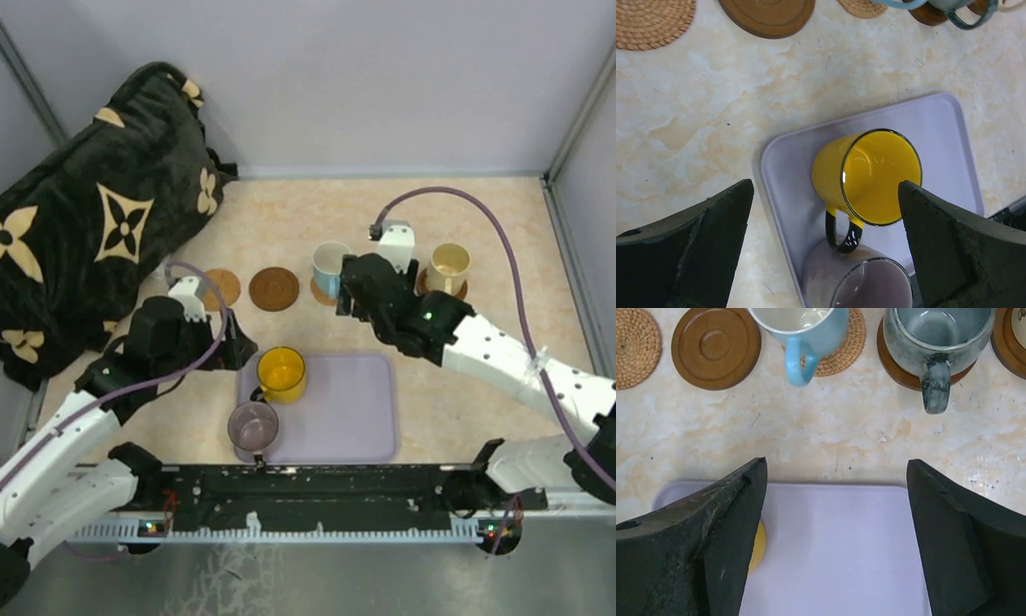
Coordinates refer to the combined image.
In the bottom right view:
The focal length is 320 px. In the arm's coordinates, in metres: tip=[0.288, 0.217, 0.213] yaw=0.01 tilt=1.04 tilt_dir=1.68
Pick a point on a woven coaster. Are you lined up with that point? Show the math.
Woven coaster: at (623, 348)
Where the gripper would land if it went straight down: (870, 471)
Offset right in the image ≈ -0.307 m
Offset up in the image ≈ 0.152 m
Image right, in the arm's axes = (cos(yaw), sin(yaw)) = (cos(0.01), sin(0.01)) = (1.000, 0.010)
Image up, in the arm's axes = (-sin(yaw), cos(yaw)) = (-0.010, 1.000)
Move = offset right × image right + offset up × image up = -0.307 × (1.000, 0.010) + 0.152 × (-0.010, 1.000) = (-0.309, 0.149) m
Goal = tip + move = (0.288, 0.217) + (-0.309, 0.149) = (-0.021, 0.366) m
Distance to move = √((-0.309)² + 0.149²) = 0.343 m
Lined up (within 0.02 m)? 0.343 ≥ 0.02, so no
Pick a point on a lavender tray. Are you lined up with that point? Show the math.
Lavender tray: at (845, 551)
Where the gripper would land if it went straight down: (870, 471)
Offset right in the image ≈ -0.028 m
Offset up in the image ≈ -0.084 m
Image right, in the arm's axes = (cos(yaw), sin(yaw)) = (cos(0.01), sin(0.01)) = (1.000, 0.010)
Image up, in the arm's axes = (-sin(yaw), cos(yaw)) = (-0.010, 1.000)
Move = offset right × image right + offset up × image up = -0.028 × (1.000, 0.010) + (-0.084) × (-0.010, 1.000) = (-0.027, -0.084) m
Goal = tip + move = (0.288, 0.217) + (-0.027, -0.084) = (0.261, 0.133) m
Distance to move = √((-0.027)² + (-0.084)²) = 0.088 m
Lined up (within 0.02 m)? 0.088 ≥ 0.02, so no
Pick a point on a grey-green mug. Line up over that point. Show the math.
Grey-green mug: at (939, 313)
Where the gripper would land if it went straight down: (870, 471)
Offset right in the image ≈ 0.075 m
Offset up in the image ≈ 0.160 m
Image right, in the arm's axes = (cos(yaw), sin(yaw)) = (cos(0.01), sin(0.01)) = (1.000, 0.010)
Image up, in the arm's axes = (-sin(yaw), cos(yaw)) = (-0.010, 1.000)
Move = offset right × image right + offset up × image up = 0.075 × (1.000, 0.010) + 0.160 × (-0.010, 1.000) = (0.073, 0.161) m
Goal = tip + move = (0.288, 0.217) + (0.073, 0.161) = (0.361, 0.378) m
Distance to move = √(0.073² + 0.161²) = 0.177 m
Lined up before moving (within 0.02 m)? 0.177 ≥ 0.02, so no
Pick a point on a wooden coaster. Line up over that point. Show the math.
Wooden coaster: at (715, 345)
Where the gripper would land if it went straight down: (870, 471)
Offset right in the image ≈ -0.181 m
Offset up in the image ≈ 0.147 m
Image right, in the arm's axes = (cos(yaw), sin(yaw)) = (cos(0.01), sin(0.01)) = (1.000, 0.010)
Image up, in the arm's axes = (-sin(yaw), cos(yaw)) = (-0.010, 1.000)
Move = offset right × image right + offset up × image up = -0.181 × (1.000, 0.010) + 0.147 × (-0.010, 1.000) = (-0.182, 0.145) m
Goal = tip + move = (0.288, 0.217) + (-0.182, 0.145) = (0.106, 0.362) m
Distance to move = √((-0.182)² + 0.145²) = 0.233 m
Lined up before moving (within 0.02 m)? 0.233 ≥ 0.02, so no
